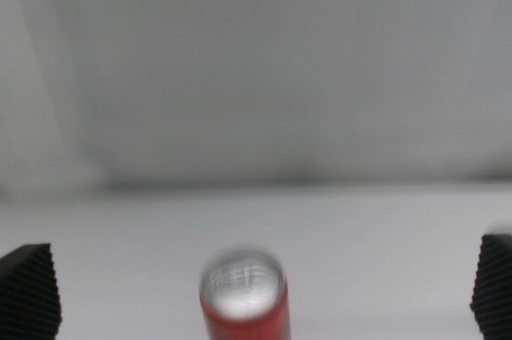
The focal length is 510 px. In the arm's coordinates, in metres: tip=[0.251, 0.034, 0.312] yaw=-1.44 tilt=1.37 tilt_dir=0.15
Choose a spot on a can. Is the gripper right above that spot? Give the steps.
Can: pixel (244, 301)
Going straight down, the gripper lands: below the image
Error right in the image ≈ -0.023 m
Error up in the image ≈ 0.127 m
Image right, in the arm's axes = (cos(yaw), sin(yaw)) = (cos(-1.44), sin(-1.44)) = (0.130, -0.991)
Image up, in the arm's axes = (-sin(yaw), cos(yaw)) = (0.991, 0.130)
Move = error right × image right + error up × image up = -0.023 × (0.130, -0.991) + 0.127 × (0.991, 0.130) = (0.123, 0.039) m
New position = tip + move = (0.251, 0.034) + (0.123, 0.039) = (0.374, 0.073) m
Distance to move = √(0.123² + 0.039²) = 0.129 m
Lined up (within 0.02 m)? 0.129 ≥ 0.02, so no
